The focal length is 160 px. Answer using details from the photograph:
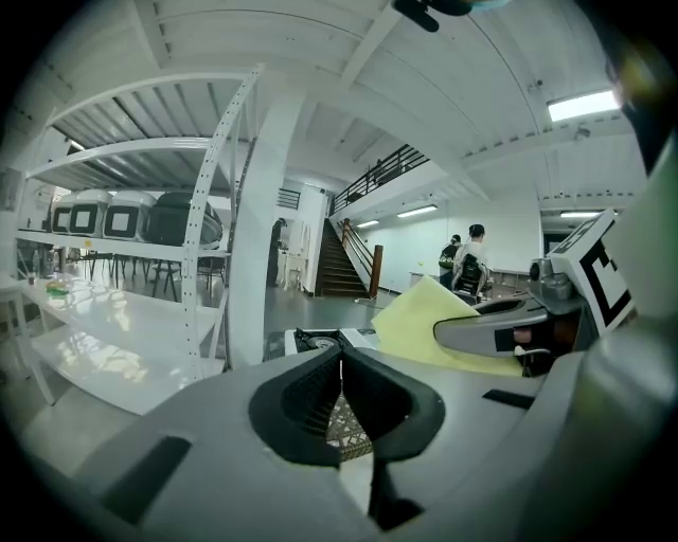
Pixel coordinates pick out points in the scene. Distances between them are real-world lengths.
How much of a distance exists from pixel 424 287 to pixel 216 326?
106.2 centimetres

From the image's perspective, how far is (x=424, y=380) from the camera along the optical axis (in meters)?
0.060

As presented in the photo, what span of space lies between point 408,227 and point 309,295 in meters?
3.183

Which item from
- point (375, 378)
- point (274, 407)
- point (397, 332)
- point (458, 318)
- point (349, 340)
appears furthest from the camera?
point (349, 340)

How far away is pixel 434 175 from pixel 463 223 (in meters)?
1.362

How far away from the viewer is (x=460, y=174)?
1953 mm

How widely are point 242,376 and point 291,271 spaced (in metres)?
3.704

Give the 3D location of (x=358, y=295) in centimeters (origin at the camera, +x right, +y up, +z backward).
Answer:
(47.0, -64.7, -371.6)

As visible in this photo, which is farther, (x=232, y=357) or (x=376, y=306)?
(x=376, y=306)

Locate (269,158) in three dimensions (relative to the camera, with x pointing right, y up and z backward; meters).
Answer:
(-0.460, 0.738, -0.893)

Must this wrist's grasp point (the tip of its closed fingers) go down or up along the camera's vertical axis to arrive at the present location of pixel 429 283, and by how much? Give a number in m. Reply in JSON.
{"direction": "up", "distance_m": 0.038}

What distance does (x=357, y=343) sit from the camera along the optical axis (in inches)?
24.03

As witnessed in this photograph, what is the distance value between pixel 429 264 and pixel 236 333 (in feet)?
12.750

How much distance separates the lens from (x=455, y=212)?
10.122ft

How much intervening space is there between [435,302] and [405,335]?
5.0 cm

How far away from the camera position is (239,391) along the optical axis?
0.166ft

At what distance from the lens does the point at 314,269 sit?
3.151 m

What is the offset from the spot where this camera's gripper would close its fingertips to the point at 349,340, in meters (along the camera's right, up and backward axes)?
(0.035, -0.248, -0.523)

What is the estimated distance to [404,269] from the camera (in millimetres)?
4100

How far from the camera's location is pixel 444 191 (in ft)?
9.808

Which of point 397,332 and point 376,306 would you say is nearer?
point 397,332

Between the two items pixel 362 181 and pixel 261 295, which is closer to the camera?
pixel 261 295

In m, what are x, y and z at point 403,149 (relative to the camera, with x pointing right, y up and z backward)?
(1.557, 2.881, -3.188)

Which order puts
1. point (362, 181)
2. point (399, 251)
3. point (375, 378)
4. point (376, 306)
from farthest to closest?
point (362, 181) → point (399, 251) → point (376, 306) → point (375, 378)

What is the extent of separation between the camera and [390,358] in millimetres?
87

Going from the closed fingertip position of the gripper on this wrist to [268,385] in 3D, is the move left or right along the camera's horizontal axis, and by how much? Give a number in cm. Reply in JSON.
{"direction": "left", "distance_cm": 3.9}

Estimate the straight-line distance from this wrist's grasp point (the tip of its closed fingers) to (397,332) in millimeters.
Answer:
86
